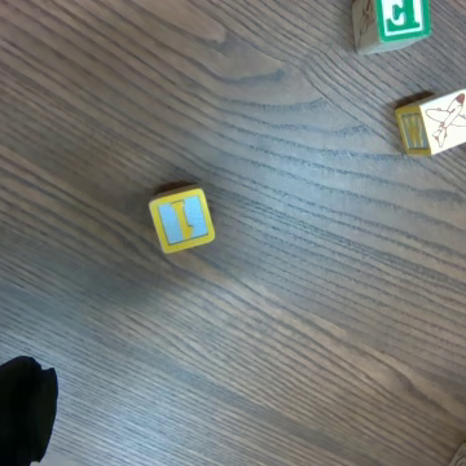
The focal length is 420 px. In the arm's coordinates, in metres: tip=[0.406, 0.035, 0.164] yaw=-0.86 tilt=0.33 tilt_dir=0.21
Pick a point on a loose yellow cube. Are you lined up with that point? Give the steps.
Loose yellow cube: at (181, 219)
Where the gripper would land: (203, 243)
Gap right in the image ~ -0.012 m
Gap up in the image ~ 0.020 m
Image right, in the arm's axes = (cos(yaw), sin(yaw)) = (cos(-0.86), sin(-0.86)) = (0.652, -0.758)
Image up, in the arm's axes = (-sin(yaw), cos(yaw)) = (0.758, 0.652)
Move = gap right * image right + gap up * image up = -0.012 * (0.652, -0.758) + 0.020 * (0.758, 0.652) = (0.007, 0.022) m
Target = tip + move = (0.406, 0.035) + (0.007, 0.022) = (0.413, 0.057) m
Length of the move = sqrt(0.007**2 + 0.022**2) = 0.023 m
Lined up (within 0.02 m)? 0.023 >= 0.02, so no
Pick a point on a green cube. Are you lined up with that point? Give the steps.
Green cube: at (390, 20)
Where the gripper would land: (203, 243)
Gap right in the image ~ 0.098 m
Gap up in the image ~ 0.125 m
Image right, in the arm's axes = (cos(yaw), sin(yaw)) = (cos(-0.86), sin(-0.86)) = (0.652, -0.758)
Image up, in the arm's axes = (-sin(yaw), cos(yaw)) = (0.758, 0.652)
Move = gap right * image right + gap up * image up = 0.098 * (0.652, -0.758) + 0.125 * (0.758, 0.652) = (0.159, 0.007) m
Target = tip + move = (0.406, 0.035) + (0.159, 0.007) = (0.565, 0.042) m
Length of the move = sqrt(0.159**2 + 0.007**2) = 0.159 m
Lined up (within 0.02 m)? 0.159 >= 0.02, so no
